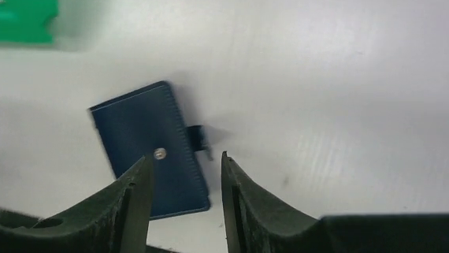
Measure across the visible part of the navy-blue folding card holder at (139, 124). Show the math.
Actual size ≈ 10.2 cm
Edges: (134, 91), (183, 213)
Size in pixels = √((183 - 134)² + (213 - 91)²) = 131 px
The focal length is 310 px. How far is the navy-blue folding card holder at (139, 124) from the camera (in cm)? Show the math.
Distance = focal length × actual size / size in pixels = 310 × 10.2 / 131 = 24.1 cm
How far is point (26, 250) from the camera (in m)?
0.045
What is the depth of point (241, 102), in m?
0.245
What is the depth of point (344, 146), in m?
0.238
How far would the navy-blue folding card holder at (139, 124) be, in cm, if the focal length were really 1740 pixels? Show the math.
Distance = focal length × actual size / size in pixels = 1740 × 10.2 / 131 = 135.5 cm
